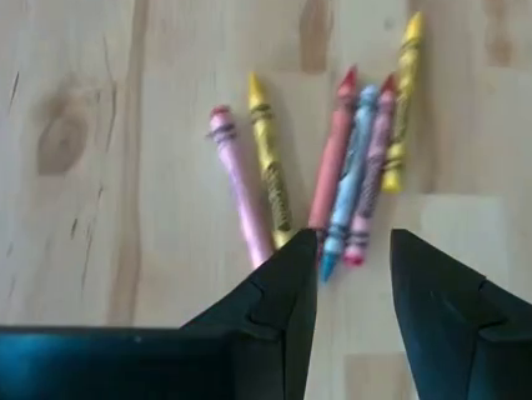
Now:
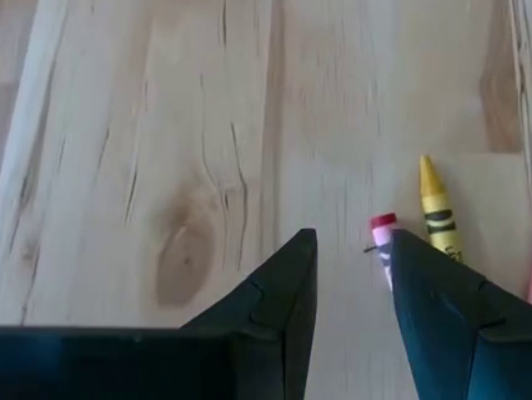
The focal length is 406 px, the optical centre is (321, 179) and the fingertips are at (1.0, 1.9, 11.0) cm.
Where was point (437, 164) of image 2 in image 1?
[262, 77]
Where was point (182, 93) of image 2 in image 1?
[60, 12]
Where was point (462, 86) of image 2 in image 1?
[286, 23]
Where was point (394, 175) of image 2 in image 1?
[231, 79]
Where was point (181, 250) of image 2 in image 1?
[59, 134]
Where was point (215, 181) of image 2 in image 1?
[88, 82]
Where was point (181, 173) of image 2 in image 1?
[59, 74]
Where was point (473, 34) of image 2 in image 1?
out of view
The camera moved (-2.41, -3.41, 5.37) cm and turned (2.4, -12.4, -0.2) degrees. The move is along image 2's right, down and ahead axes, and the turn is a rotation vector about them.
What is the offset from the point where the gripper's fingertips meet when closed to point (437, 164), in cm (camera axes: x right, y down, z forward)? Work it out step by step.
Match in image 1: (262, 77)
Lens distortion: small
Without the rotation = (262, 77) rotated by (-2.4, 12.4, 0.2) degrees = (351, 96)
Shift in x = 351 − 437 = -86 px
Pixels from centre = 351 − 321 = 30 px
Depth = (focal length × move right − pixels from centre × move ahead) ÷ shift = (406 × (-2.41) − 30 × 5.37) ÷ (-86) = (-978.46 − 161.1) ÷ (-86) = -1139.56 ÷ (-86) = 13.3 cm
Right of the camera = (x − centre x) × depth ÷ focal length = (437 − 321) × 13.3 ÷ 406 = 3.8 cm
Down from the camera = (y − centre y) × depth ÷ focal length = (164 − 179) × 13.3 ÷ 406 = -0.5 cm
Offset = (right, down, depth) − fingertips = (3.8, -0.5, 13.3) − (1.0, 1.9, 11.0) = (2.8, -2.4, 2.3) cm
Between the fingers? no
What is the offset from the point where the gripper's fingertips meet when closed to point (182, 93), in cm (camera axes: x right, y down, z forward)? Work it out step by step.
Match in image 1: (60, 12)
Lens distortion: small
Without the rotation = (60, 12) rotated by (-2.4, 12.4, 0.2) degrees = (174, 47)
Shift in y = 47 − 93 = -46 px
Pixels from centre = 47 − 179 = -132 px
Depth = (focal length × move down − pixels from centre × move ahead) ÷ shift = (406 × (-3.41) − (-132) × 5.37) ÷ (-46) = (-1384.46 − (-708.84)) ÷ (-46) = -675.62 ÷ (-46) = 14.7 cm
Right of the camera = (x − centre x) × depth ÷ focal length = (182 − 321) × 14.7 ÷ 406 = -5.0 cm
Down from the camera = (y − centre y) × depth ÷ focal length = (93 − 179) × 14.7 ÷ 406 = -3.1 cm
Offset = (right, down, depth) − fingertips = (-5.0, -3.1, 14.7) − (1.0, 1.9, 11.0) = (-6.0, -5.0, 3.7) cm
Between the fingers? no
